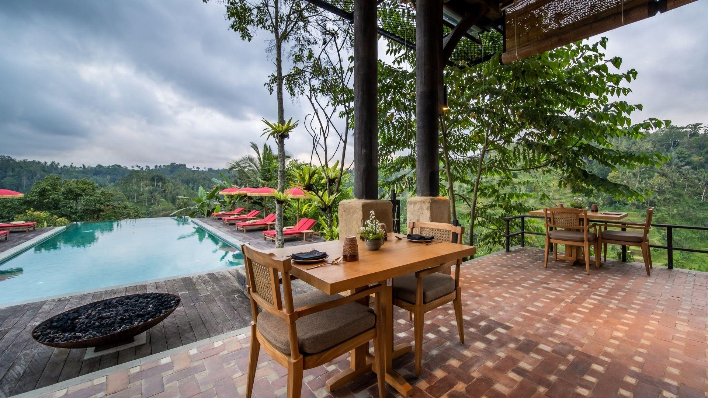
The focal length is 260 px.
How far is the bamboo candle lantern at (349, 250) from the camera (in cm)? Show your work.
Edge pixels: (350, 235), (350, 261)
Physical span ≈ 15.2 cm
Span in the image = 261 - 235 = 26 px
Depth = focal length × physical span / span in the image = 260 × 15.2 / 26 = 152.0 cm
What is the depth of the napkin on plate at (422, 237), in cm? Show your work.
Edge pixels: (406, 236), (434, 238)
Physical span ≈ 22.3 cm
Span in the image = √((434 - 406)² + (238 - 236)²) = 28 px
Depth = focal length × physical span / span in the image = 260 × 22.3 / 28 = 207.1 cm
